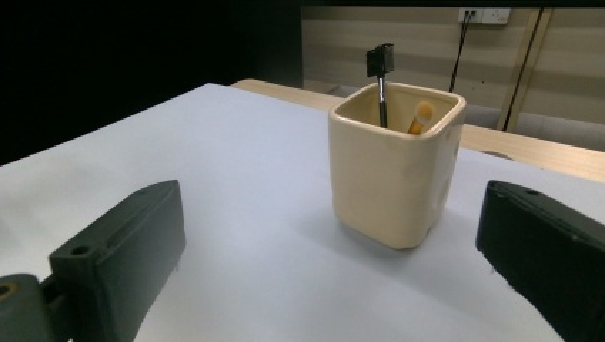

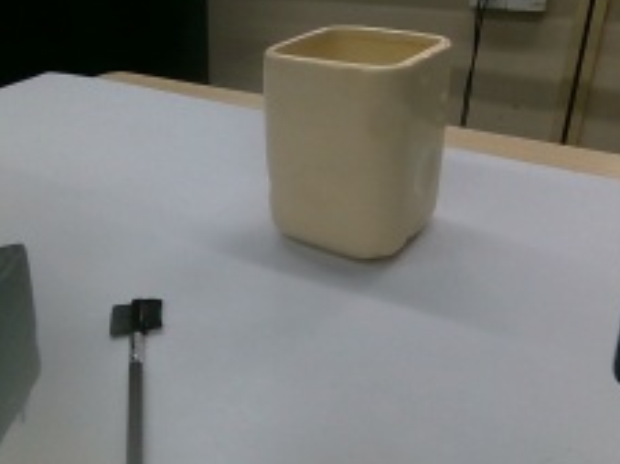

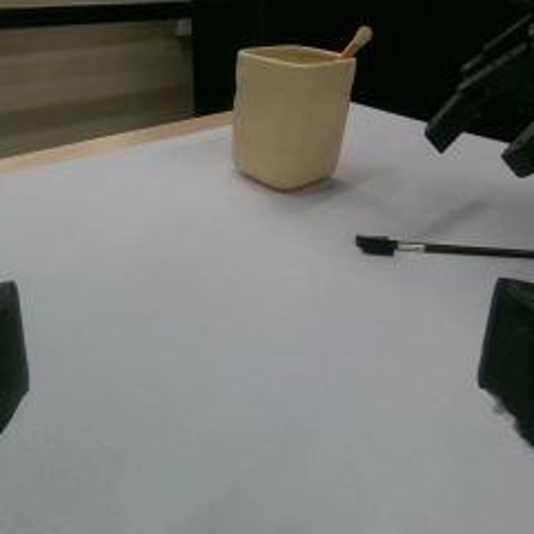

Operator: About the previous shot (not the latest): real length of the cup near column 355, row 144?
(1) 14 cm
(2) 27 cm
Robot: (1)
